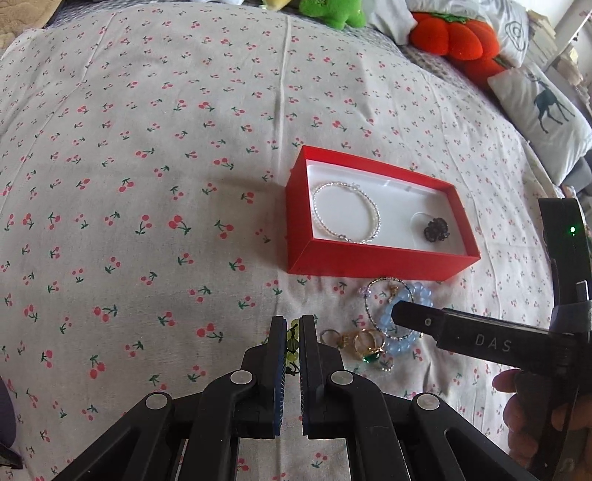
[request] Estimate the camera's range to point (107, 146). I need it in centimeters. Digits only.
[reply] 21.3
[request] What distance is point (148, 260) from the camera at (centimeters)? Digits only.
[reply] 18.7
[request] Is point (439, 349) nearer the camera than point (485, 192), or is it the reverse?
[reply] point (439, 349)
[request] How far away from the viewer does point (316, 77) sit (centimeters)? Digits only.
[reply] 34.4
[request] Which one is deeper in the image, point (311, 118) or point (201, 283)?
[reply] point (311, 118)
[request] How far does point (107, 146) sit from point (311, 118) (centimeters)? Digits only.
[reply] 23.3
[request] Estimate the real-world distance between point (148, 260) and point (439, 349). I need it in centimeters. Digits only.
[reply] 27.6
